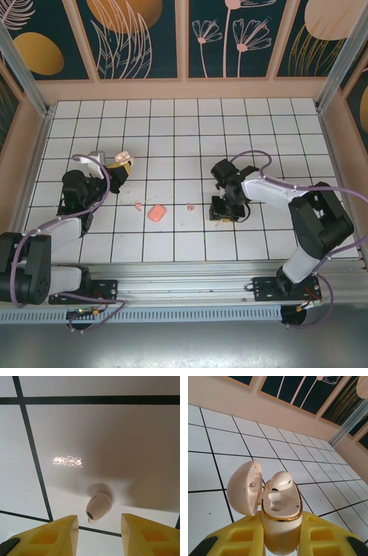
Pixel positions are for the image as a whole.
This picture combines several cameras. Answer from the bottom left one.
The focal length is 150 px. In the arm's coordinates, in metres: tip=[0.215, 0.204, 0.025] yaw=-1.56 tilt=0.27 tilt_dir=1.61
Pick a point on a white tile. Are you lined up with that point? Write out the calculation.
White tile: pixel (133, 443)
Where the gripper would land: (99, 521)
Gap right in the picture ≈ 0.017 m
Gap up in the picture ≈ 0.048 m
Picture right, in the arm's axes = (cos(yaw), sin(yaw)) = (cos(-1.56), sin(-1.56)) = (0.011, -1.000)
Picture up, in the arm's axes = (-sin(yaw), cos(yaw)) = (1.000, 0.011)
Move = gap right × picture right + gap up × picture up = 0.017 × (0.011, -1.000) + 0.048 × (1.000, 0.011) = (0.048, -0.016) m
New position = tip + move = (0.215, 0.204) + (0.048, -0.016) = (0.263, 0.188) m
Length of the move = √(0.048² + (-0.016)²) = 0.051 m
Lined up (within 0.02 m)? 0.051 ≥ 0.02, so no
